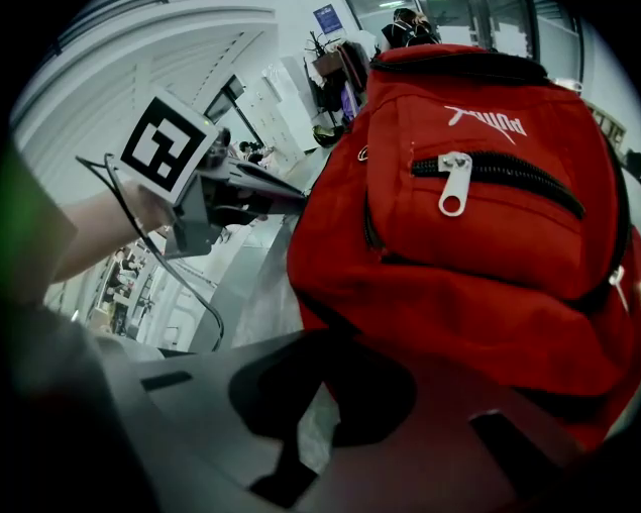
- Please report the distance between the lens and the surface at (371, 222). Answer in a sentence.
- Along the camera's viewing axis, the surface at (371, 222) is 0.105 m out.
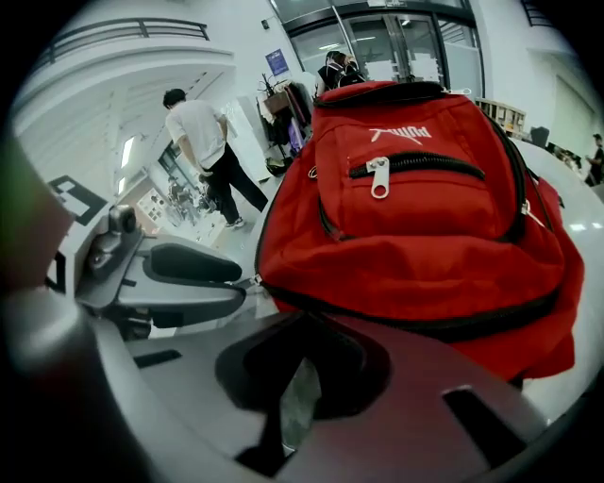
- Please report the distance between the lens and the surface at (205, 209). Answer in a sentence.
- Along the camera's viewing axis, the surface at (205, 209) is 2.827 m out.
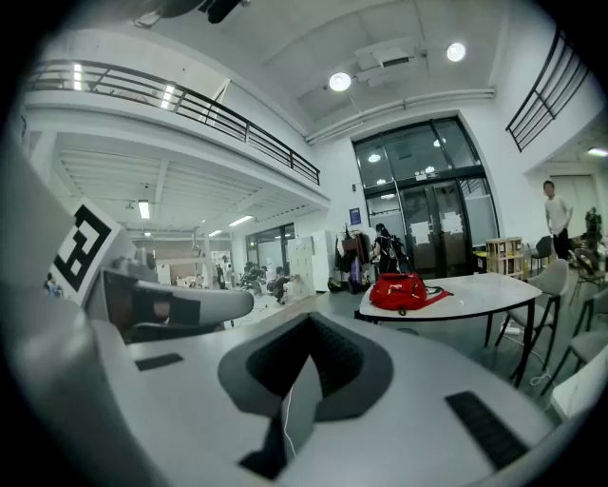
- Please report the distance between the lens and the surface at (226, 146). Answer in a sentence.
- Along the camera's viewing axis, the surface at (226, 146) is 1.667 m out.
